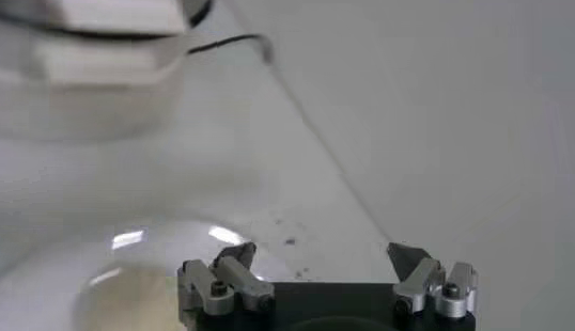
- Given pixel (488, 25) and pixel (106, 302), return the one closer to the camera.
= pixel (106, 302)
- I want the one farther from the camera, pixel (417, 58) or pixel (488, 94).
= pixel (417, 58)
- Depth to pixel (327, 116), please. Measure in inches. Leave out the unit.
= 21.0
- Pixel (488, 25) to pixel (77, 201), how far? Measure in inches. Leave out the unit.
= 18.1
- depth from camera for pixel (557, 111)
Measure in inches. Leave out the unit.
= 13.0
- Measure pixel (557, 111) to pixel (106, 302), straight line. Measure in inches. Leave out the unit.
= 17.7
